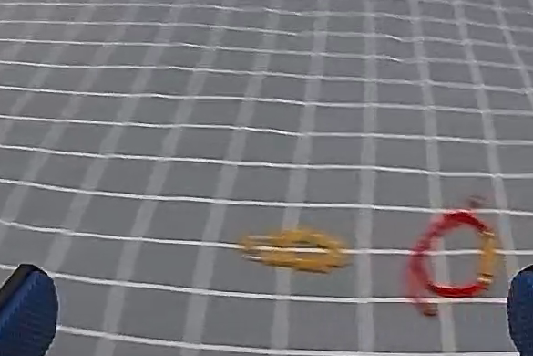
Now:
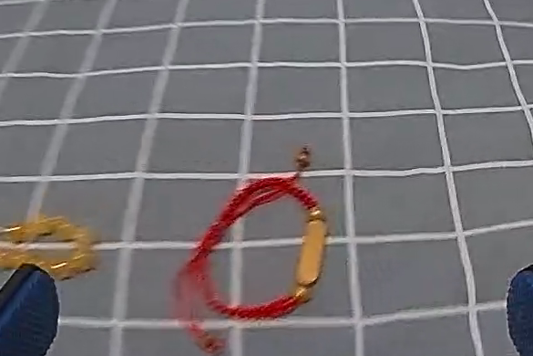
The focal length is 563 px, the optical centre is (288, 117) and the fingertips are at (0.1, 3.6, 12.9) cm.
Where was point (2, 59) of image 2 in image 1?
[232, 116]
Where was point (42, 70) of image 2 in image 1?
[271, 128]
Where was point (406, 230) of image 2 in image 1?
out of view
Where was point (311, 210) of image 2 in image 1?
[485, 232]
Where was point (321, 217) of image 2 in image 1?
[493, 237]
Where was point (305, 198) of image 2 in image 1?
[480, 225]
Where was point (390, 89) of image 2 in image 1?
[523, 160]
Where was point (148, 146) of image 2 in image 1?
[370, 188]
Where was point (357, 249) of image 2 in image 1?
[513, 257]
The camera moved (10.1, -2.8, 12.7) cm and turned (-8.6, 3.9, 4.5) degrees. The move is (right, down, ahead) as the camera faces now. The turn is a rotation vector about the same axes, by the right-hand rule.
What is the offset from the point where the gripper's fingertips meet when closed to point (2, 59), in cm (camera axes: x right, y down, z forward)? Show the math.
In image 1: (232, 116)
Lens distortion: too large to triangulate
Estimated depth ≈ 31.6 cm
Right of the camera ≈ -17.8 cm
Down from the camera ≈ -3.6 cm
Offset = (right, down, depth) - fingertips = (-17.8, -3.6, 31.6) - (0.1, 3.6, 12.9) = (-17.9, -7.2, 18.7) cm
Would the fingertips close on that exact spot? no
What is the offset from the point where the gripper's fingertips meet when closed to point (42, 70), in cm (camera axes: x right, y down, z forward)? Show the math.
In image 1: (271, 128)
Lens distortion: too large to triangulate
Estimated depth ≈ 31.0 cm
Right of the camera ≈ -14.6 cm
Down from the camera ≈ -2.7 cm
Offset = (right, down, depth) - fingertips = (-14.6, -2.7, 31.0) - (0.1, 3.6, 12.9) = (-14.7, -6.3, 18.1) cm
Would the fingertips close on that exact spot? no
